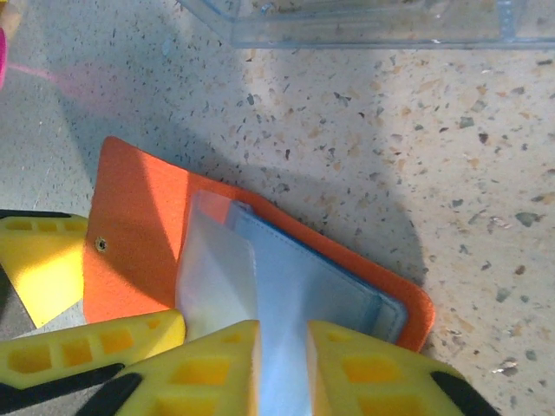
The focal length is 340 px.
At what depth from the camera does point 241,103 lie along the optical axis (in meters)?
0.135

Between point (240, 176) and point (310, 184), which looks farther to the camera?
point (240, 176)

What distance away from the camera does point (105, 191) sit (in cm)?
15.3

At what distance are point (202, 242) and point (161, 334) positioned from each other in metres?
0.036

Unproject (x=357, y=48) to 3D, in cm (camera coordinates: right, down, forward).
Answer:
(2.4, -5.0, 10.3)

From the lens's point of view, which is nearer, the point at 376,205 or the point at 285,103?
the point at 376,205

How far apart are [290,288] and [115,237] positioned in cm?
9.2

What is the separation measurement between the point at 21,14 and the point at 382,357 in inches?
17.82

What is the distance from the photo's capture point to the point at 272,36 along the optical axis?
4.91 inches

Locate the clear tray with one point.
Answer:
(364, 22)

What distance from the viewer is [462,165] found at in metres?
0.084

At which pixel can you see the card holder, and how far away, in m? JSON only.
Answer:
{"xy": [130, 251], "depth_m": 0.151}

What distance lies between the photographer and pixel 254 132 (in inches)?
5.10

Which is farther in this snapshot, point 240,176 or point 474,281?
point 240,176

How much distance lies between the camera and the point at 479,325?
0.264 ft

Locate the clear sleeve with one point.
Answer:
[277,295]

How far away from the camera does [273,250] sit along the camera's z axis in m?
0.111

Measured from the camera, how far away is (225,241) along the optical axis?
0.399ft

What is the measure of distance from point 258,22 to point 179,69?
0.172ft

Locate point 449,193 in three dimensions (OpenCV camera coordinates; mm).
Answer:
(43, -5, 86)
